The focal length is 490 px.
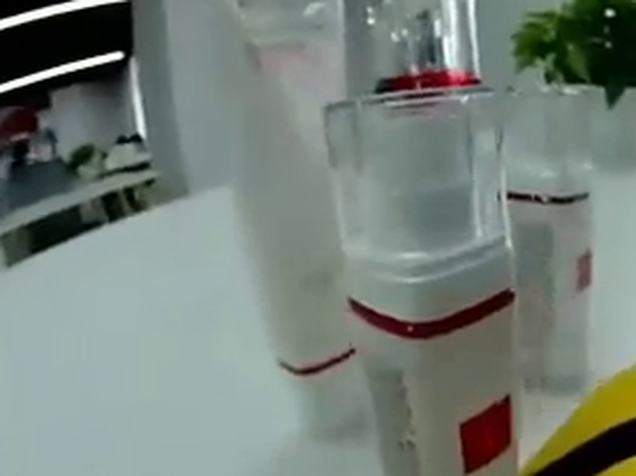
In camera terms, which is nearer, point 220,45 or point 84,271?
point 220,45

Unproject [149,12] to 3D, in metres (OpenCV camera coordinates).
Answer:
(-1.064, -1.337, 2.577)

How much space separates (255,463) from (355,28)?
3.330 metres

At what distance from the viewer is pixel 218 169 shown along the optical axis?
8.915 feet

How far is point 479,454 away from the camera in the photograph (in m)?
0.089

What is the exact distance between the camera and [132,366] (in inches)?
11.06

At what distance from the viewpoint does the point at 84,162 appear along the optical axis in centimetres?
424.4

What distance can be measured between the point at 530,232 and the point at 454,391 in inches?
4.04

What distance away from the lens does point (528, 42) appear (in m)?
0.823

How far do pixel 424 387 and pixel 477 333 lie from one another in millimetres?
14

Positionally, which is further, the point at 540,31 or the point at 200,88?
the point at 200,88

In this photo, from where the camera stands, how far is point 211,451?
0.187 metres

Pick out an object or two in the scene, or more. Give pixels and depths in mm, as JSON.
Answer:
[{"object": "upright red-banded pump bottle", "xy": [429, 343], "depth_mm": 81}]

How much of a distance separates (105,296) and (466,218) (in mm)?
422

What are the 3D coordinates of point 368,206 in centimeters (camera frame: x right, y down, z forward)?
(0.9, -0.5, 8.5)

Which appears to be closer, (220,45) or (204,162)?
(220,45)

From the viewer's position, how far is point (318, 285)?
16.7 centimetres

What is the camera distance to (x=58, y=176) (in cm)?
326.4
